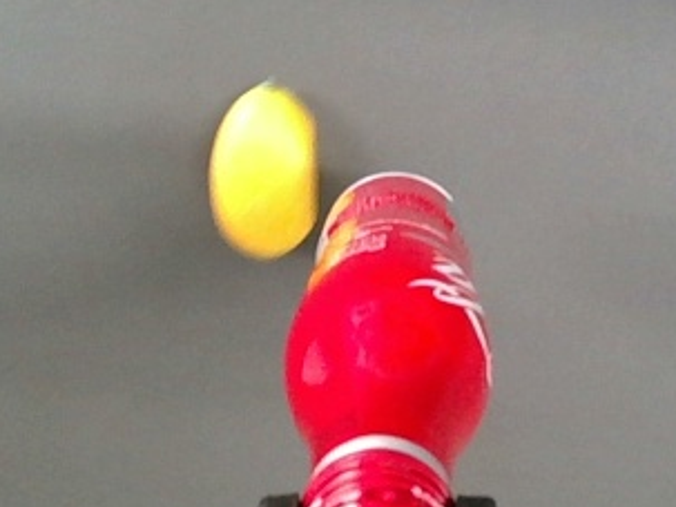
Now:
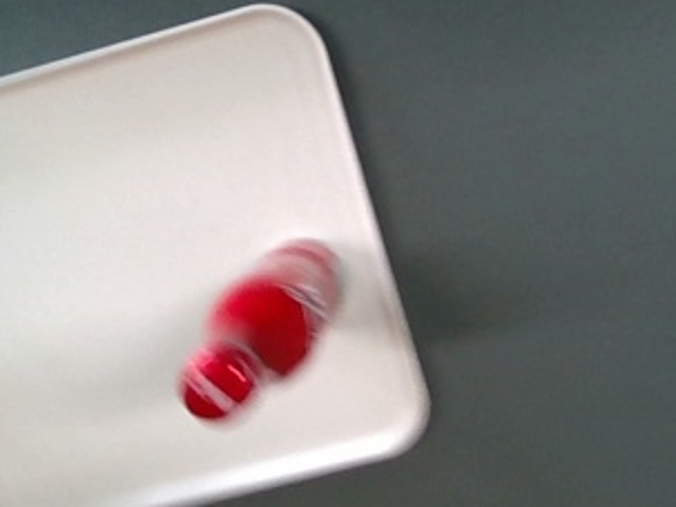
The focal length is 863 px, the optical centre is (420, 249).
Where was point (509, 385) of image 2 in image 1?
out of view
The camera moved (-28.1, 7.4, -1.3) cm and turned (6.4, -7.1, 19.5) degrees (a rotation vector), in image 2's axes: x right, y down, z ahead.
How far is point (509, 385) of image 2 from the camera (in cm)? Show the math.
In image 1: out of view, so can't triangulate
Estimated depth ≈ 49.6 cm
